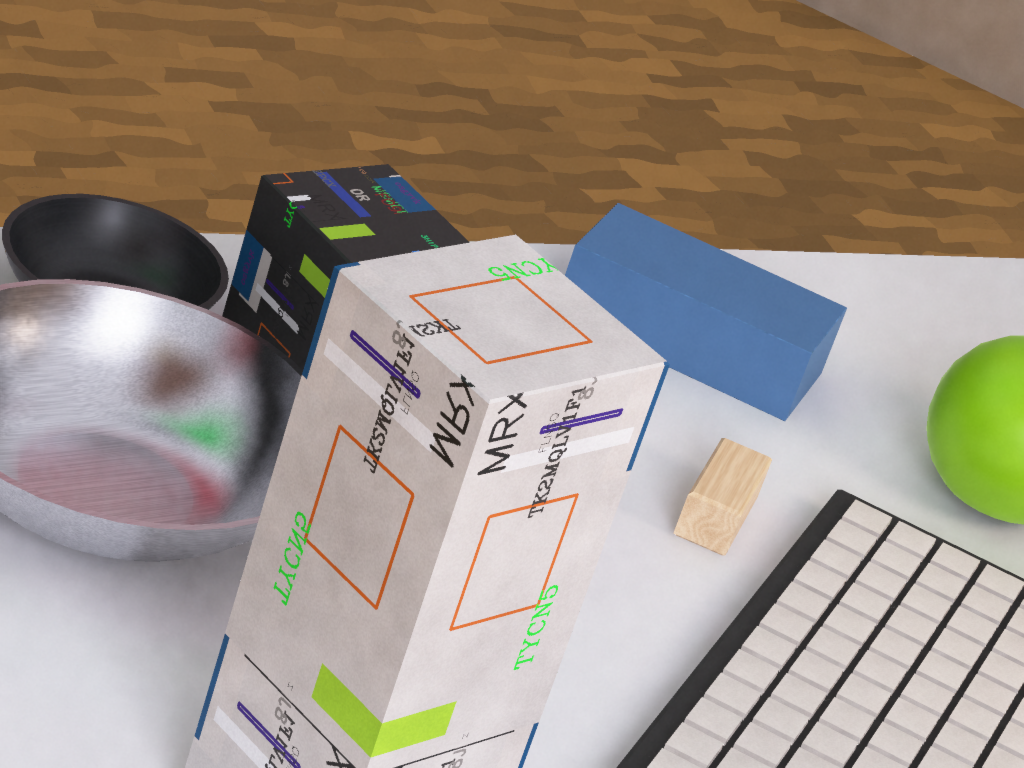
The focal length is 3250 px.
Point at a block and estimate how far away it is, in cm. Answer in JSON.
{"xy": [708, 309], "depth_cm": 133.8}
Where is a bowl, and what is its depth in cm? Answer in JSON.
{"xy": [135, 420], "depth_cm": 119.6}
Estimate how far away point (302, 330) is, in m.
1.22
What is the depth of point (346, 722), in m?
0.96
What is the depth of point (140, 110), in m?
3.08
